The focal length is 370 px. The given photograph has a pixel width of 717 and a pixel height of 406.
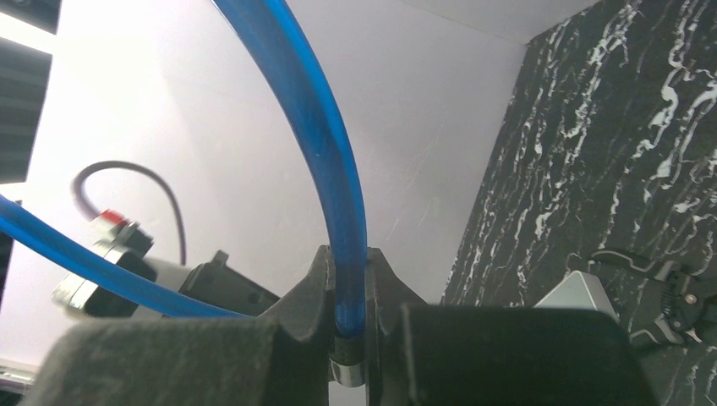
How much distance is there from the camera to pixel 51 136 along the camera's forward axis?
2.542ft

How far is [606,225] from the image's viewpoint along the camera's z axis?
415 millimetres

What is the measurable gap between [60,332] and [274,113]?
2.311 feet

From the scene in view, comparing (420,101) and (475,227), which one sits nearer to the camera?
(475,227)

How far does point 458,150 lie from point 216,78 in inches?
21.66

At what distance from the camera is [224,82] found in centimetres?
77.9

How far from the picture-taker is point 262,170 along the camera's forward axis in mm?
811

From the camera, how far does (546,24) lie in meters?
0.678

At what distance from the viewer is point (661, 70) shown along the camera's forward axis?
40.0cm

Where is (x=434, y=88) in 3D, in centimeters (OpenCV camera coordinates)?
(16.5, -26.0, 80.4)

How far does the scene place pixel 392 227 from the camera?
33.31 inches

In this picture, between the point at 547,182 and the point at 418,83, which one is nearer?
the point at 547,182

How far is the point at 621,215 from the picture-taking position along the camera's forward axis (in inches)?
15.67

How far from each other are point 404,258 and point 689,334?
0.588 metres

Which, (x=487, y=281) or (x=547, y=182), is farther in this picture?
(x=487, y=281)

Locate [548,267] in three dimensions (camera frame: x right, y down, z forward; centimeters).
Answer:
(25.6, 8.2, 49.3)

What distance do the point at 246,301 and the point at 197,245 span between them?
2.122 ft

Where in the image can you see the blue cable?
(325, 144)
